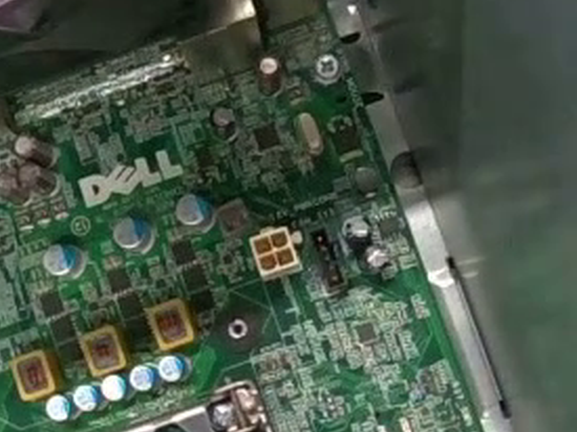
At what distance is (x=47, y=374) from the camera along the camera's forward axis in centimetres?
20.2

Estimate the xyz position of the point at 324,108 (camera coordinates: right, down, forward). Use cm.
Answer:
(0.9, -2.7, 21.9)

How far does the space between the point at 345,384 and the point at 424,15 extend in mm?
91

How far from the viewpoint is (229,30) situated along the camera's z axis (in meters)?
0.20

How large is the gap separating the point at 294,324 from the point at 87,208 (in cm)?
6.1

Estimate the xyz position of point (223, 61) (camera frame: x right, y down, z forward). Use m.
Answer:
(-0.016, -0.038, 0.216)

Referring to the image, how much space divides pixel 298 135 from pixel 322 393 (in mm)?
66

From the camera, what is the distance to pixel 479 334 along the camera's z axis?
0.703 ft

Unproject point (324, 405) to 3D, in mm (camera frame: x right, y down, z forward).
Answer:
(9, 48, 206)

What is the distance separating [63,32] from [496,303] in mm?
108

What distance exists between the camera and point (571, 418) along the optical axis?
155mm

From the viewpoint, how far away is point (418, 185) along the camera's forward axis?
8.82 inches

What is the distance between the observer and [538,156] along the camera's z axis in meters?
0.13

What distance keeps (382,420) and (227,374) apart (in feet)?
0.13

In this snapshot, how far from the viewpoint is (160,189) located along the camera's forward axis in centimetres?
21.7

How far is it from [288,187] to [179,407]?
6.2cm

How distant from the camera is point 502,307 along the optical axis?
0.18 metres

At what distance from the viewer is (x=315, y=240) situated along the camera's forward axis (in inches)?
8.10

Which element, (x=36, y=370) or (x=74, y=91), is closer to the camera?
(x=36, y=370)
